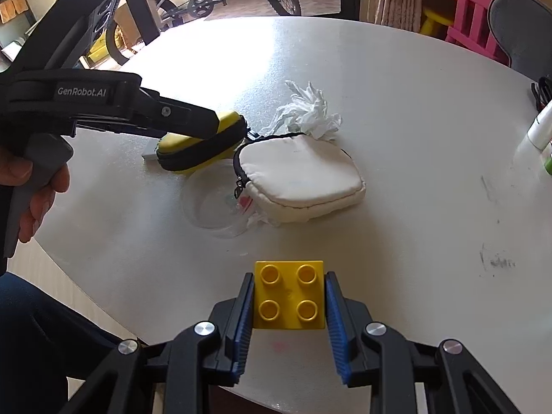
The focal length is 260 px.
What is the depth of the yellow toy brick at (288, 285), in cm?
11.5
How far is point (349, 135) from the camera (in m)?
0.22
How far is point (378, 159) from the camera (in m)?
0.20
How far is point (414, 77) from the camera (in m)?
0.26
